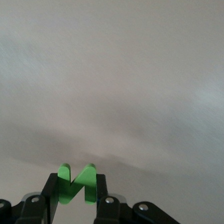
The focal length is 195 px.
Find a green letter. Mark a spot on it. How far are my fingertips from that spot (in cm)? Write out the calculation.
Where the fingertips would meet: at (77, 190), depth ≈ 16.4 cm
Green letter: at (76, 184), depth ≈ 14.7 cm
Ahead = object depth - fingertip depth = 14.7 - 16.4 = -1.7 cm
Right of the fingertips ≈ 0.1 cm
Down from the fingertips ≈ -1.1 cm
Straight-line distance = √(ahead² + right² + down²) = √((-1.7)² + 0.1² + (-1.1)²) = 2.0 cm
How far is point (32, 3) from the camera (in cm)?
18.4
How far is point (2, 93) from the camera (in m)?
0.197
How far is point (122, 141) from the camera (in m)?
0.199
